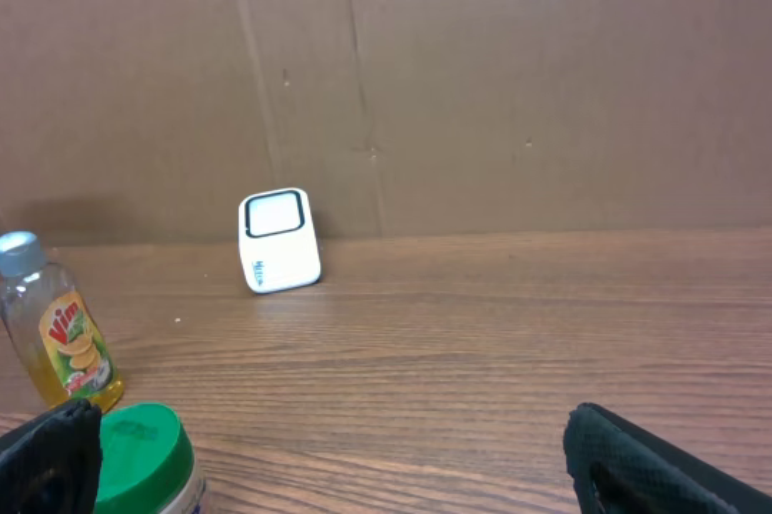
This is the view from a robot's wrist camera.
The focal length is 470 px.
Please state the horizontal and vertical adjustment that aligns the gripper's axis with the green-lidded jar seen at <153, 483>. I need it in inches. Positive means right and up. (-3.7, -4.9)
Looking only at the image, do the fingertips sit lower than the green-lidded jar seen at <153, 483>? no
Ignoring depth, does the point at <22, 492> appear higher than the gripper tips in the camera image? no
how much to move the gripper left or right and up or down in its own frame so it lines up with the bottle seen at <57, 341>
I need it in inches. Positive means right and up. (-9.1, -5.7)
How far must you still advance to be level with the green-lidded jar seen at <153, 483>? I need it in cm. 8.6
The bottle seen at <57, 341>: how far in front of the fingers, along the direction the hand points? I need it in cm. 23.2
